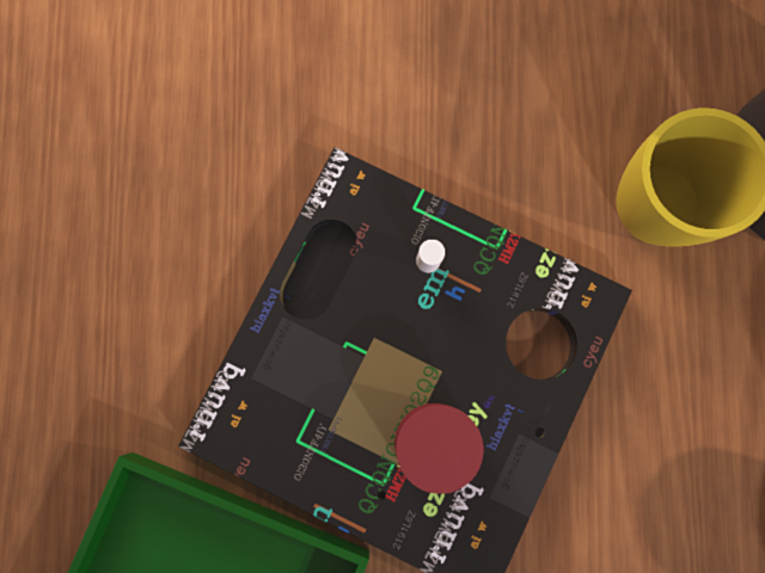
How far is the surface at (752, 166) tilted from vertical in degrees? 2
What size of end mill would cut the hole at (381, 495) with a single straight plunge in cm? 0.5
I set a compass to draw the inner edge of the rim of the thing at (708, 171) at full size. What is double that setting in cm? 6.8
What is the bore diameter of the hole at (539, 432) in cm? 0.6
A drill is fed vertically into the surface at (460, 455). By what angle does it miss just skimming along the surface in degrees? 90
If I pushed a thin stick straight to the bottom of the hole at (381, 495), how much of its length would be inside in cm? 0.8
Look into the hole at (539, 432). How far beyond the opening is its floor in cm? 0.3
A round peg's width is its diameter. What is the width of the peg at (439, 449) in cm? 5.0
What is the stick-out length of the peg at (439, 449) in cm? 3.7
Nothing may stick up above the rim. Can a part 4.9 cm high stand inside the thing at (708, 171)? yes
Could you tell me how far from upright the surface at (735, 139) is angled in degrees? 2
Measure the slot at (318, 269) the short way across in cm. 3.3
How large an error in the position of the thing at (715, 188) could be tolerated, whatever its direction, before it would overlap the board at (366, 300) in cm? 3.3
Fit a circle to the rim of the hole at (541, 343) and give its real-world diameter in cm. 4.6
